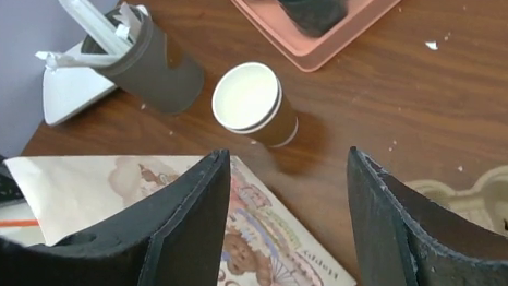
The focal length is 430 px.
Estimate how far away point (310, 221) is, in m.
0.534
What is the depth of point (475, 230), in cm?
7.7
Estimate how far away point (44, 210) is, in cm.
30.3
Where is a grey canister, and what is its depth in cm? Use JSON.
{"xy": [155, 72], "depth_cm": 60.7}
